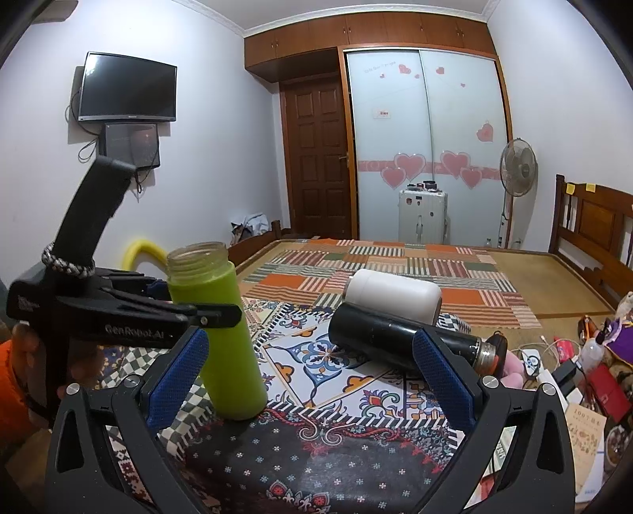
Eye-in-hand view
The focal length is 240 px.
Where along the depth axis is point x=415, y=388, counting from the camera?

0.8 feet

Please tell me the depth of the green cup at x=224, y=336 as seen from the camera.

0.6 feet

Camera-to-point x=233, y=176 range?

6.8 feet

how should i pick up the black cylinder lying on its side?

grip it around the middle and keep it from rolling

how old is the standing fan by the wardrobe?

can't tell the fan's age from a photo.

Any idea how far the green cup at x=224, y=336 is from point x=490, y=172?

7.8 feet

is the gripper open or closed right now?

it's open

